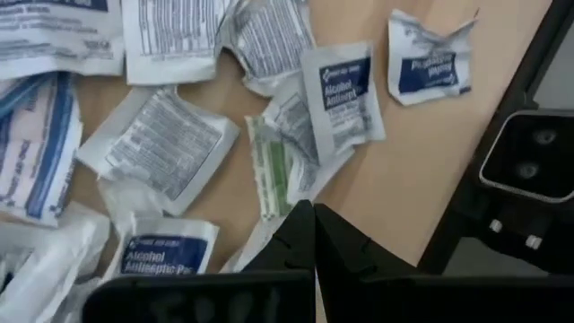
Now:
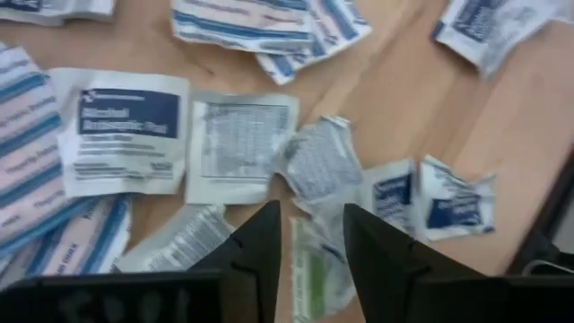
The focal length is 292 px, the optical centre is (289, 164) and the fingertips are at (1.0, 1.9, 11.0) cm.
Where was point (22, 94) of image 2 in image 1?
out of view
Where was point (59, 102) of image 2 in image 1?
out of view
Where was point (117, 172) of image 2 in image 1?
[43, 49]
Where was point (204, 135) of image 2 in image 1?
[139, 6]
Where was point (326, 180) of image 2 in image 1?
[281, 56]
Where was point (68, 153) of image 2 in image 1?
out of view
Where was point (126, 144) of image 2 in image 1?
[44, 17]
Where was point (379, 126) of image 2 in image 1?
out of view
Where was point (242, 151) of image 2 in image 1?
[182, 21]
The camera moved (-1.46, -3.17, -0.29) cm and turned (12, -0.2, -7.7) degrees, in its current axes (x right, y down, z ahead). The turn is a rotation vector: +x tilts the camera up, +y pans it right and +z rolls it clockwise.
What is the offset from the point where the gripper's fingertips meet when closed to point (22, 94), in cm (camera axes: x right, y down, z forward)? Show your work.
Same point in image 1: out of view, so can't triangulate
Depth ≈ 10.8 cm
Right of the camera = (x - centre x) · depth / focal length = (22 - 289) · 10.8 / 292 = -9.9 cm
Down from the camera = (y - centre y) · depth / focal length = (94 - 164) · 10.8 / 292 = -2.6 cm
From the fingertips = (right, down, depth) - fingertips = (-9.9, -2.6, 10.8) - (1.0, 1.9, 11.0) = (-10.9, -4.5, -0.2) cm
Between the fingers? no
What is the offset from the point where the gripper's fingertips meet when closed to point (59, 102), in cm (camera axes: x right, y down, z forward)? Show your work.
Same point in image 1: out of view, so can't triangulate
Depth ≈ 11.0 cm
Right of the camera ≈ -8.8 cm
Down from the camera ≈ -2.4 cm
From the fingertips = (right, down, depth) - fingertips = (-8.8, -2.4, 11.0) - (1.0, 1.9, 11.0) = (-9.8, -4.3, 0.0) cm
Between the fingers? no
